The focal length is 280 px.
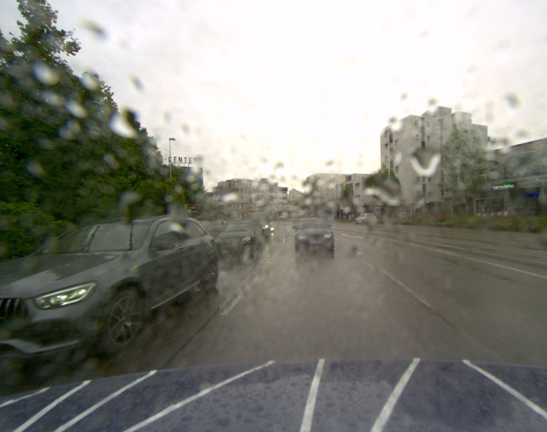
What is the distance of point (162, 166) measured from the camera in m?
42.7

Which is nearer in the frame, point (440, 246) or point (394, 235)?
point (440, 246)

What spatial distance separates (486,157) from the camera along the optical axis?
88.3ft

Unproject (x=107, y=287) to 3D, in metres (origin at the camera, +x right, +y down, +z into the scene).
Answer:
(-1.83, 0.83, 3.63)

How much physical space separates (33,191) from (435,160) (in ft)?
187

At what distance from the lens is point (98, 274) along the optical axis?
12.8 ft

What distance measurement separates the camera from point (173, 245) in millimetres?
5365

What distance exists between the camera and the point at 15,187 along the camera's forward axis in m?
13.2

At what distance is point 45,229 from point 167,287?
475 cm

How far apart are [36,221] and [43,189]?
11476 mm

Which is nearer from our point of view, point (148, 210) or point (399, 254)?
point (399, 254)

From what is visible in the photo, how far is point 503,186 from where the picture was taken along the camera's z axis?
26.2m

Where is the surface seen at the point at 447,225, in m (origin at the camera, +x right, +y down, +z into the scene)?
(14.98, 0.77, 21.71)

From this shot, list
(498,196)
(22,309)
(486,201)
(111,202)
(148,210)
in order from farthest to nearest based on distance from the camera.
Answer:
(486,201), (498,196), (148,210), (111,202), (22,309)

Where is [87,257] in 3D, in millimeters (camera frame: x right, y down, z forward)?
(-3130, 736, 5582)

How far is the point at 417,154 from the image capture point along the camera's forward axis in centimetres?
4998

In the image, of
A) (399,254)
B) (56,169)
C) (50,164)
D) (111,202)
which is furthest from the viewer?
(56,169)

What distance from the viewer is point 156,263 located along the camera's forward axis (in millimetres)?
4579

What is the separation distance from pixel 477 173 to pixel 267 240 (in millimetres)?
25009

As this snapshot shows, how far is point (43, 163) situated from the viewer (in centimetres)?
1514

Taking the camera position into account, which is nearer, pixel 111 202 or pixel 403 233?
pixel 111 202

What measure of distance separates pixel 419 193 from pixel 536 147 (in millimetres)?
27018

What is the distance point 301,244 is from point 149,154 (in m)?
35.3
